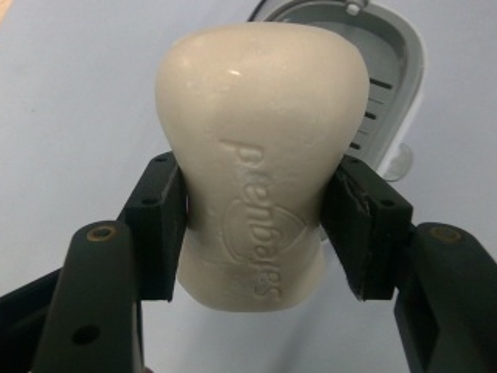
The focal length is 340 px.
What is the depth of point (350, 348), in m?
0.196
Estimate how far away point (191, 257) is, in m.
0.107
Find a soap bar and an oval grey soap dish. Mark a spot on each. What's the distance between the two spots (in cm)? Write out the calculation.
Soap bar: pixel (261, 83), depth: about 7.8 cm
Oval grey soap dish: pixel (389, 62), depth: about 15.1 cm
Difference in the image plane: about 7.1 cm
Depth difference = 15.1 - 7.8 = 7.3 cm
Distance = sqrt(difference in the image plane^2 + depth difference^2) = sqrt(7.1^2 + 7.3^2) = 10.2 cm
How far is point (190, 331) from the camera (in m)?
0.204
